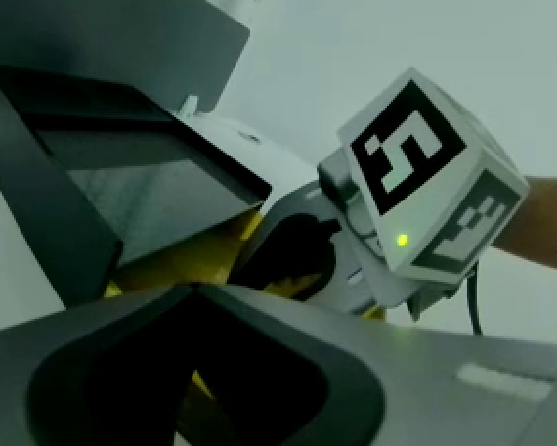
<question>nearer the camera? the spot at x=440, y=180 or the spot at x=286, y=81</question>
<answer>The spot at x=440, y=180</answer>
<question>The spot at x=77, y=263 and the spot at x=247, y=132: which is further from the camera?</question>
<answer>The spot at x=247, y=132</answer>
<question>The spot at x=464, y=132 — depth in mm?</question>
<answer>118 millimetres</answer>
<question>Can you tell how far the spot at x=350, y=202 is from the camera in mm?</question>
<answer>182 millimetres</answer>
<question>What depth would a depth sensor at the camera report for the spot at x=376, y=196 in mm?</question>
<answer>151 millimetres</answer>
